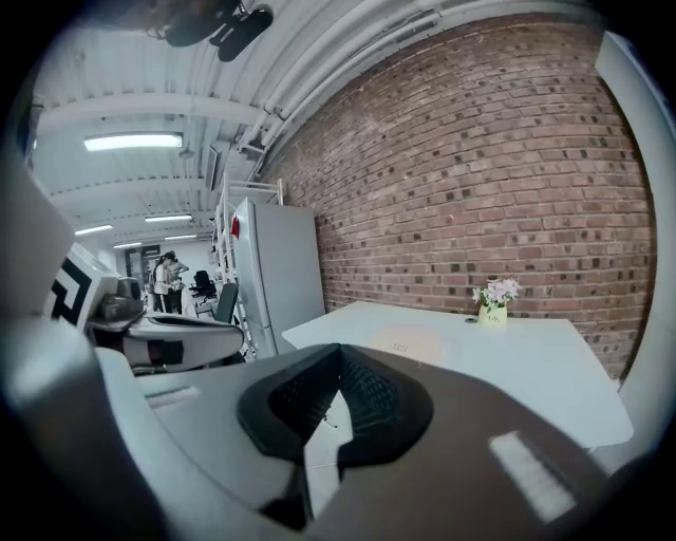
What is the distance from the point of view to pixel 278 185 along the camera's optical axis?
1570mm

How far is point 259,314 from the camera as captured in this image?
931 mm

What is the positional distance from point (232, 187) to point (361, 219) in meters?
1.259

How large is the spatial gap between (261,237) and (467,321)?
1196mm

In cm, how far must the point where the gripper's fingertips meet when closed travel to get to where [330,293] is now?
125.8

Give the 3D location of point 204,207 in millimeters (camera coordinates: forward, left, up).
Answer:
(3333, 3617, 1536)

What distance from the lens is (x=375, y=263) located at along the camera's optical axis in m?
0.997

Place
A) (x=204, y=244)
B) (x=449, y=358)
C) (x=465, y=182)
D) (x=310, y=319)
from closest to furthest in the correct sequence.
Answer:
(x=449, y=358), (x=465, y=182), (x=310, y=319), (x=204, y=244)

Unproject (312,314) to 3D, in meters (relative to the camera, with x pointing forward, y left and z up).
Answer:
(1.216, 0.224, -0.387)

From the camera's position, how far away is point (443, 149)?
0.608m

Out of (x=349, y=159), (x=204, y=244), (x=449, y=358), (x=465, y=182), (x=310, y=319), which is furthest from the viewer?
(x=204, y=244)

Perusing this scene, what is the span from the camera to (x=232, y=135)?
5.111 feet

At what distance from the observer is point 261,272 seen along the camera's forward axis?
3.049 ft

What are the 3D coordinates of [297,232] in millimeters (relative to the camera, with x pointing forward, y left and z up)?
(1139, 318, 239)

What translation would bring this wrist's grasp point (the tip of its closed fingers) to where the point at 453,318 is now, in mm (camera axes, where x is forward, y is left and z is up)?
(527, -536, -196)

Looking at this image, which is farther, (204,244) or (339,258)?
(204,244)

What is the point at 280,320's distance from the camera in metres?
1.010

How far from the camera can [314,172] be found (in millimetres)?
1292

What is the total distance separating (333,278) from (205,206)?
4346mm

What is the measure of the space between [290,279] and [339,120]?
4.256 ft

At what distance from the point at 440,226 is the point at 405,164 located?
0.400 meters

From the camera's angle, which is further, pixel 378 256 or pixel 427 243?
pixel 378 256

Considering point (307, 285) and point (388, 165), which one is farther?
point (307, 285)

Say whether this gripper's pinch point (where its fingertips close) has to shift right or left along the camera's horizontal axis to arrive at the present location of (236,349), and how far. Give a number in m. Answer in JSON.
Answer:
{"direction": "left", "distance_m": 0.089}

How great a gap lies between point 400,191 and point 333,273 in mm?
778

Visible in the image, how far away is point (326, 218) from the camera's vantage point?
1.254 meters

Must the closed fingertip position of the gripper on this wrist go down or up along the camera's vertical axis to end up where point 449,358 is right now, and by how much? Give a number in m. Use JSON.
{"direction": "down", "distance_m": 0.237}
